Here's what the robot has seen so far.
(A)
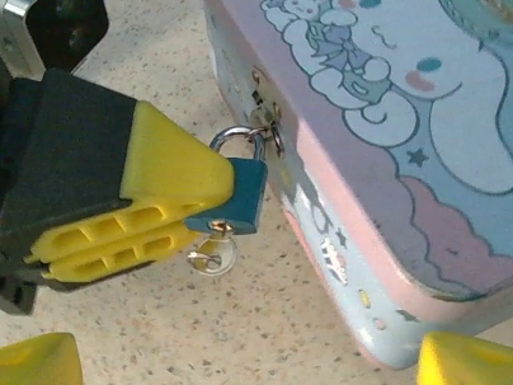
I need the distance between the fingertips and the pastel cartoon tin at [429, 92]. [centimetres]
10.1 centimeters.
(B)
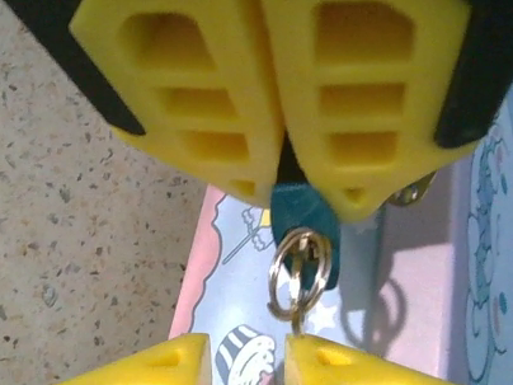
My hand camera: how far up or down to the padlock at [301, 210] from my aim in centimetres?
Up by 2.9 centimeters.
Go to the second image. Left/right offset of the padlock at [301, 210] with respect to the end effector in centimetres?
Right by 0.9 centimeters.
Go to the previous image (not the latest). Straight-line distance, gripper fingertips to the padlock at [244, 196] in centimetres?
7.6 centimeters.
